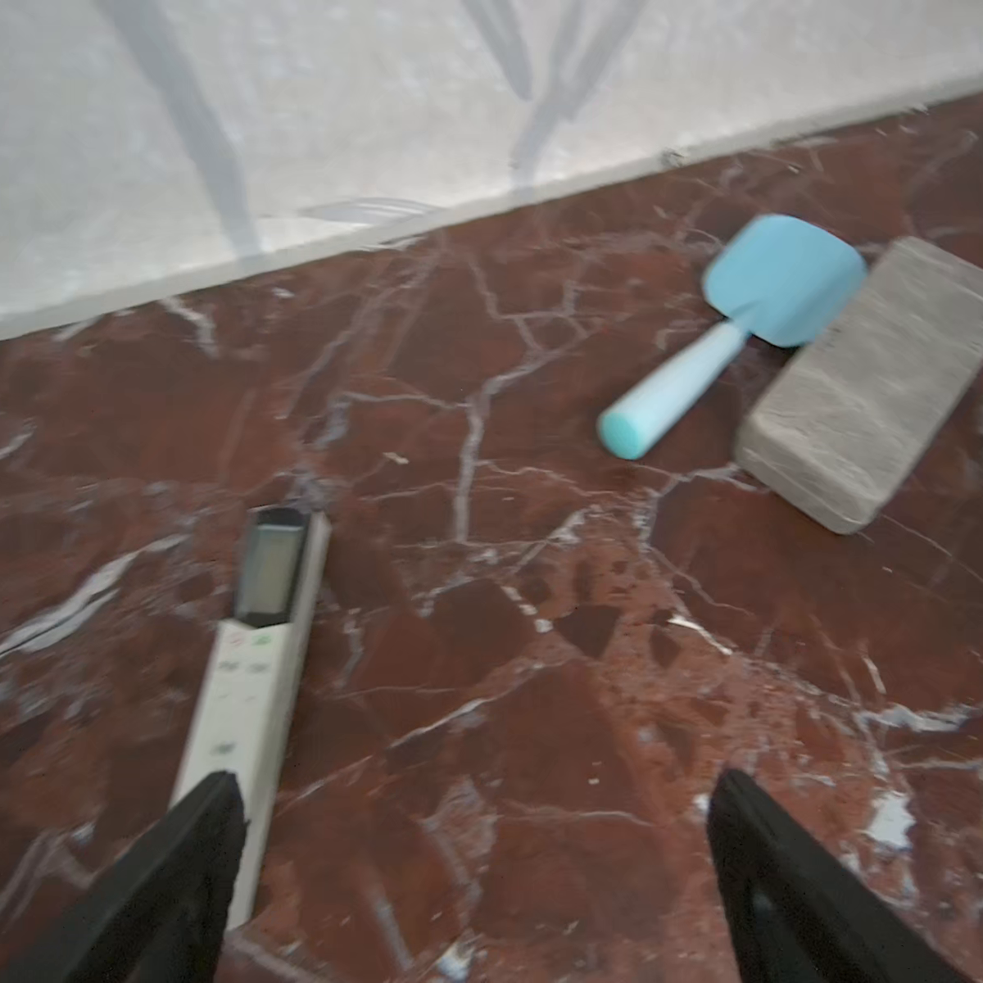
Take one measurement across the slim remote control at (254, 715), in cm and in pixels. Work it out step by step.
True size ≈ 3.8 cm
Edges: (197, 704), (291, 723)
Apparent size = √((291 - 197)² + (723 - 704)²) = 96 px
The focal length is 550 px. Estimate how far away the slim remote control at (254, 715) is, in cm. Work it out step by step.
Distance from the camera = focal length · true size / apparent size = 550 · 3.8 / 96 = 21.8 cm
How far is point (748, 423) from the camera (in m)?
0.260
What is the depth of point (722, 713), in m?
0.233
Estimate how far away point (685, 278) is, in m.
0.343
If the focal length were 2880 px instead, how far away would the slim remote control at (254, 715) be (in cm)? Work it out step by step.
Distance from the camera = focal length · true size / apparent size = 2880 · 3.8 / 96 = 114.0 cm
